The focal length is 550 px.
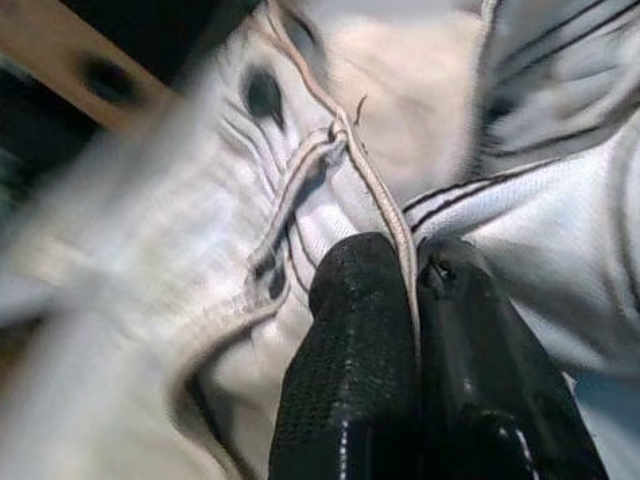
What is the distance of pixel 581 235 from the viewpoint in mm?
76

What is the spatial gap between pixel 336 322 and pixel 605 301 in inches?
1.58

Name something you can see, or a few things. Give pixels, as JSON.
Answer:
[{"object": "pale cord", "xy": [386, 198]}]

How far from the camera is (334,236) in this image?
0.362 feet

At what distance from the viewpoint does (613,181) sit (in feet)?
0.23

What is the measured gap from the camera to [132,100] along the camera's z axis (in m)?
0.90

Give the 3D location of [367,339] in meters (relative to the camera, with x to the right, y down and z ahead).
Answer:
(0.006, 0.012, 0.065)

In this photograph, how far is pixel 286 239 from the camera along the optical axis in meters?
0.12

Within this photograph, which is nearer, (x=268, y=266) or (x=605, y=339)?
(x=605, y=339)

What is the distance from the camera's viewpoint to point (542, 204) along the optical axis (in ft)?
0.27

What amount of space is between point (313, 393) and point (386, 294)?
18 mm

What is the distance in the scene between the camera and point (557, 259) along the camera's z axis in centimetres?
8.1

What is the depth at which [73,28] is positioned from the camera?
2.715 ft

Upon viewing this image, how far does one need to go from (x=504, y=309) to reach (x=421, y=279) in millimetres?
13

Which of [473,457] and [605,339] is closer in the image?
[473,457]

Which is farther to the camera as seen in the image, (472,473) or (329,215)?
(329,215)

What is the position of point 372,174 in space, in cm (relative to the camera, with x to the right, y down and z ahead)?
(0.9, -1.1, 9.5)
